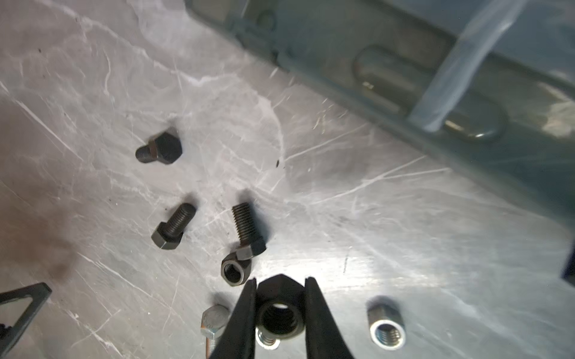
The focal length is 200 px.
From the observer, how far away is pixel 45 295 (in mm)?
220

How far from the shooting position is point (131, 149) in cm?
20.8

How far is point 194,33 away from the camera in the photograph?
17.2 cm

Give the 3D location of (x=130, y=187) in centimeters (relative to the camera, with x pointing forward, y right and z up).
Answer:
(21.5, -16.0, -1.3)

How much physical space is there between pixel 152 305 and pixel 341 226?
0.749ft

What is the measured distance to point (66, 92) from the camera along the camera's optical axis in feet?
0.744

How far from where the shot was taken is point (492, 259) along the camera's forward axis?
0.130m

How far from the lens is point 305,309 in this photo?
8.9 cm

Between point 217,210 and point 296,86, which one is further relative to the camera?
point 217,210

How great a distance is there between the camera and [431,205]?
136 mm

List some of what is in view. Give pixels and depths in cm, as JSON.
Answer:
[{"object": "black bolt", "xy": [247, 229], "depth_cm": 16.2}, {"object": "silver bolt", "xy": [213, 323], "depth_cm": 18.1}, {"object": "black nut", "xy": [277, 307], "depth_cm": 9.4}]

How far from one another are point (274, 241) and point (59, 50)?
30.5 centimetres

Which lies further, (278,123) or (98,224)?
(98,224)

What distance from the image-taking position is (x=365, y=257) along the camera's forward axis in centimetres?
15.3

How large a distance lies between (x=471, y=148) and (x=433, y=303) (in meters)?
0.104

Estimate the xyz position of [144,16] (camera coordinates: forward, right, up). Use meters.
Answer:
(0.185, -0.125, 0.136)

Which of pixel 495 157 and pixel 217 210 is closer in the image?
pixel 495 157

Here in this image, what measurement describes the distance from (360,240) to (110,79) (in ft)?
0.906
